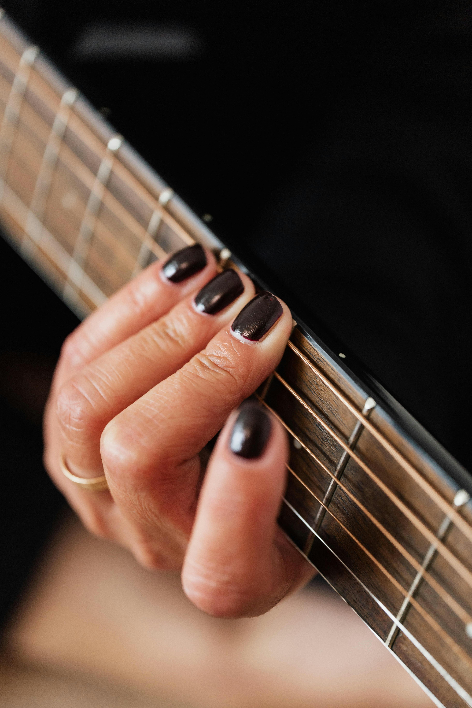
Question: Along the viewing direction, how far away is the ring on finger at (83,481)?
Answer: 25.6 centimetres

